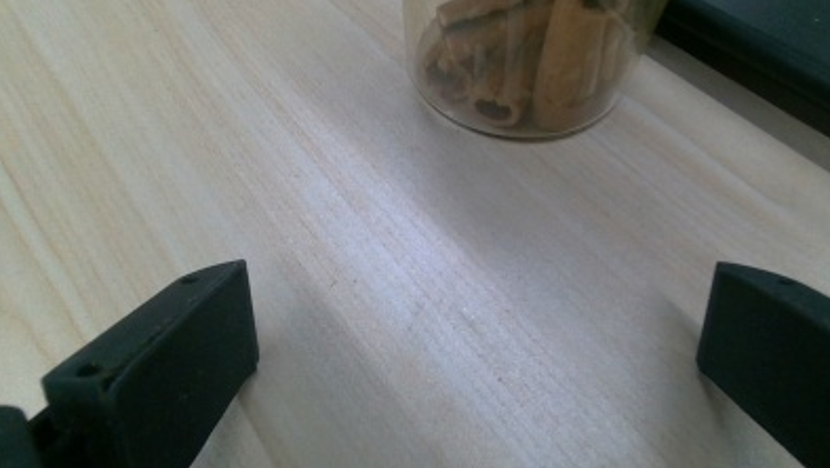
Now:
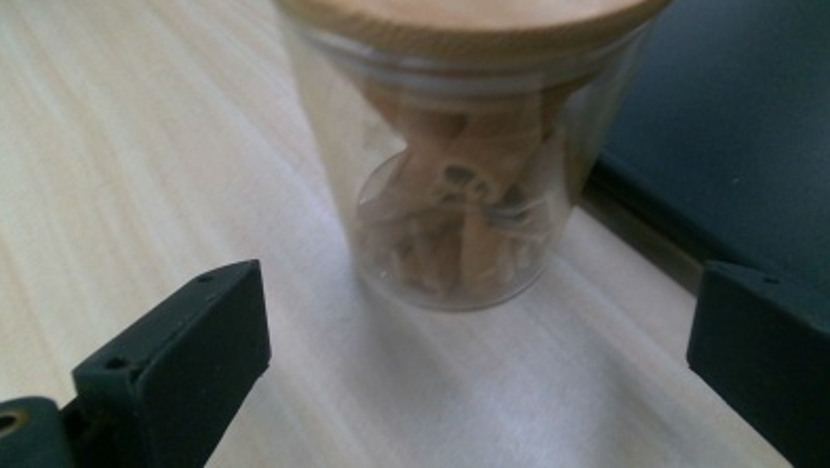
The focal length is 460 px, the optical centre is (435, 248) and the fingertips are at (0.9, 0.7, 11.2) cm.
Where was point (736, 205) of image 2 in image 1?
[818, 42]
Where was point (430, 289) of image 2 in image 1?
[504, 111]
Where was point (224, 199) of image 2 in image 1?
[280, 43]
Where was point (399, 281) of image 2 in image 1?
[471, 105]
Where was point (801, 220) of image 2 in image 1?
out of view
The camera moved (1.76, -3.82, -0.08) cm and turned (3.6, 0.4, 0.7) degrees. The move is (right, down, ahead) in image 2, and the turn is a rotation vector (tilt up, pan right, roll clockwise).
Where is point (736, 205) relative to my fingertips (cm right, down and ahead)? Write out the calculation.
Match in image 1: (818, 42)
Lens distortion: small
With the camera's turn undone = (818, 42) rotated by (-3.6, -0.4, -0.7) degrees = (801, 72)
Parallax in y = 72 - 205 = -133 px
Pixels from centre = 72 - 248 = -176 px
Depth = (focal length * move down - pixels from centre * move ahead) / parallax = (460 * (-3.82) - (-176) * (-0.08)) / (-133) = (-1757.2 - 14.08) / (-133) = -1771.28 / (-133) = 13.3 cm
Right of the camera = (x - centre x) * depth / focal length = (736 - 435) * 13.3 / 460 = 8.7 cm
Down from the camera = (y - centre y) * depth / focal length = (205 - 248) * 13.3 / 460 = -1.2 cm
From the fingertips = (right, down, depth) - fingertips = (8.7, -1.2, 13.3) - (0.9, 0.7, 11.2) = (7.8, -1.9, 2.1) cm
Between the fingers? no
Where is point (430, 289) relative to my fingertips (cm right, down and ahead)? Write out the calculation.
Match in image 1: (504, 111)
Lens distortion: small
With the camera's turn undone = (504, 111) rotated by (-3.6, -0.4, -0.7) degrees = (498, 141)
Parallax in y = 141 - 289 = -148 px
Pixels from centre = 141 - 248 = -107 px
Depth = (focal length * move down - pixels from centre * move ahead) / parallax = (460 * (-3.82) - (-107) * (-0.08)) / (-148) = (-1757.2 - 8.56) / (-148) = -1765.76 / (-148) = 11.9 cm
Right of the camera = (x - centre x) * depth / focal length = (430 - 435) * 11.9 / 460 = -0.1 cm
Down from the camera = (y - centre y) * depth / focal length = (289 - 248) * 11.9 / 460 = 1.1 cm
From the fingertips = (right, down, depth) - fingertips = (-0.1, 1.1, 11.9) - (0.9, 0.7, 11.2) = (-1.0, 0.4, 0.7) cm
Between the fingers? maybe
